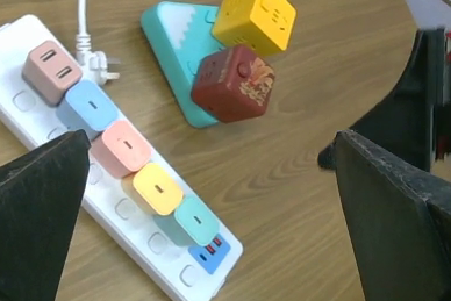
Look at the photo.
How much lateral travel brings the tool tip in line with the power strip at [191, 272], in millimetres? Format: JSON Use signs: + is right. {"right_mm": -28}
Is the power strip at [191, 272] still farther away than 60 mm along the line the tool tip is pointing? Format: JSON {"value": false}
